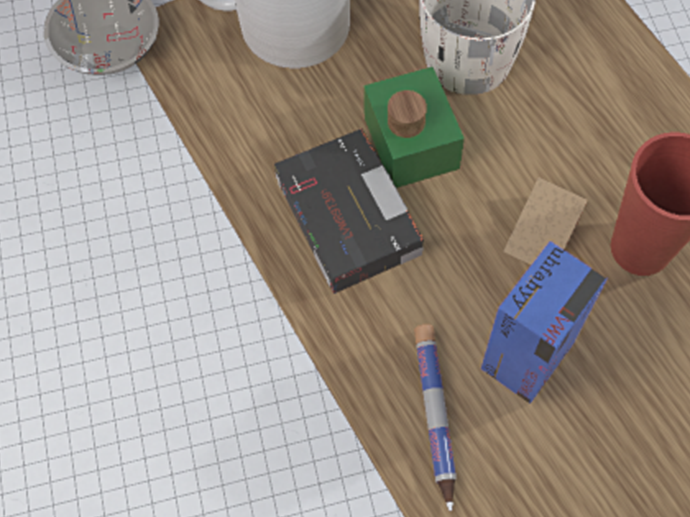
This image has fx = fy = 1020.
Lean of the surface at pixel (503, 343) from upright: 0 degrees
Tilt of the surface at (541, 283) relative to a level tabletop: 0 degrees
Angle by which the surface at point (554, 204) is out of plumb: 60 degrees
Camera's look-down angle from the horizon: 66 degrees
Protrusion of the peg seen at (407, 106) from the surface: 2.0 centimeters
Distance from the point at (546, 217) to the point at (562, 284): 14.1 centimeters
